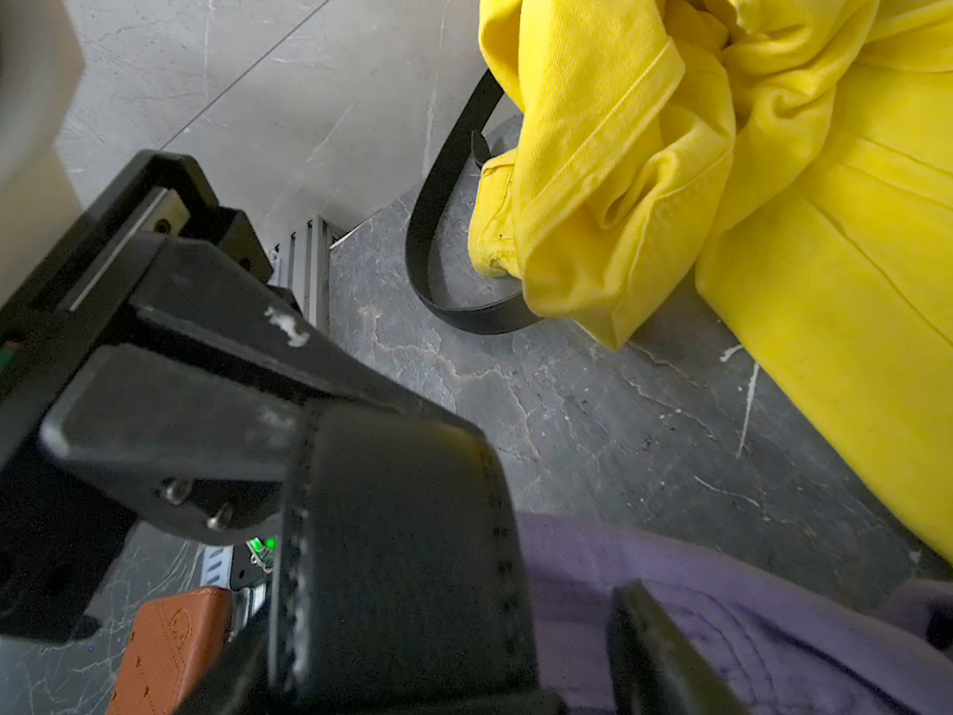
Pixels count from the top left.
Suppose the brown wallet @ <178, 635> and the black belt @ <505, 316> switched positions. On which side of the brown wallet @ <178, 635> would the black belt @ <505, 316> then be, right or left?
Answer: left
To line the black belt @ <505, 316> up vertically with the brown wallet @ <178, 635> in the picture, must the black belt @ <505, 316> slide to the right?
Answer: no
